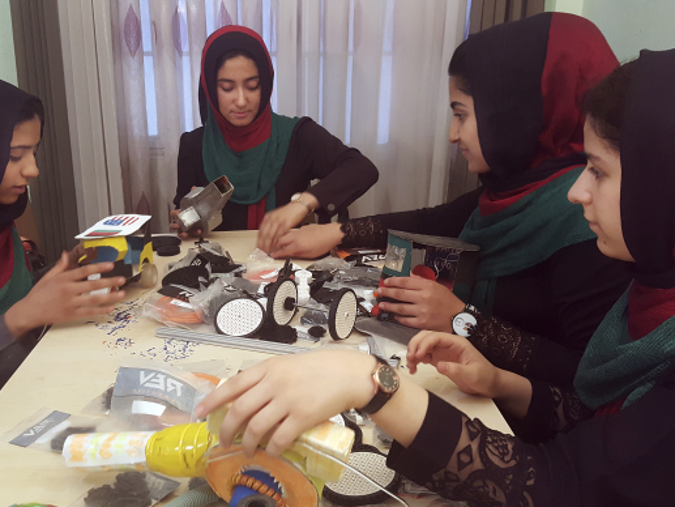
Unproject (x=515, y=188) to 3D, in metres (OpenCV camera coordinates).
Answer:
(0.39, -0.14, 1.15)

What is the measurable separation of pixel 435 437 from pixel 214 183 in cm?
108

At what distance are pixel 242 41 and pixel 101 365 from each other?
1380 mm

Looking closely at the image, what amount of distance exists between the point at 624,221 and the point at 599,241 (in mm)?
74

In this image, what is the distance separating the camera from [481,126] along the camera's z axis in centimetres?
113

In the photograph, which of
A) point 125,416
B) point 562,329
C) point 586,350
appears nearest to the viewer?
point 125,416

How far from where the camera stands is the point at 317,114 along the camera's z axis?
2448mm

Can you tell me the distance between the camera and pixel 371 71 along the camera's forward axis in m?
2.39

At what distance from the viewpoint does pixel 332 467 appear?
1.57 ft

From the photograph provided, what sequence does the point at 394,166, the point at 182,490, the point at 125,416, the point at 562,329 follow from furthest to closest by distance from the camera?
the point at 394,166 → the point at 562,329 → the point at 125,416 → the point at 182,490

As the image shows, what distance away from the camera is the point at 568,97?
106 cm

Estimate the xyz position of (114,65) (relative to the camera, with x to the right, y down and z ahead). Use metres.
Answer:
(-1.01, -0.84, 2.24)

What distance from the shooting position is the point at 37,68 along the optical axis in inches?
84.2

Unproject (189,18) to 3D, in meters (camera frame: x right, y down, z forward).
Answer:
(-0.65, -1.03, 2.20)

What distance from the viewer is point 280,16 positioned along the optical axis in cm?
225

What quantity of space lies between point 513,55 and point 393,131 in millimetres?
1430

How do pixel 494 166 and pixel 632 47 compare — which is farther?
pixel 632 47

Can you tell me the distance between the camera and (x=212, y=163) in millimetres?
1939

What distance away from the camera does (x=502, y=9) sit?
237 centimetres

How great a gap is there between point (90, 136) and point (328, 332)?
1866 millimetres

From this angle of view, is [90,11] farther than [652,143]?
Yes

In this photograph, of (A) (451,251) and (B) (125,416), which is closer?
(B) (125,416)

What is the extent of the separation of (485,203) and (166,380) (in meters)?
0.85
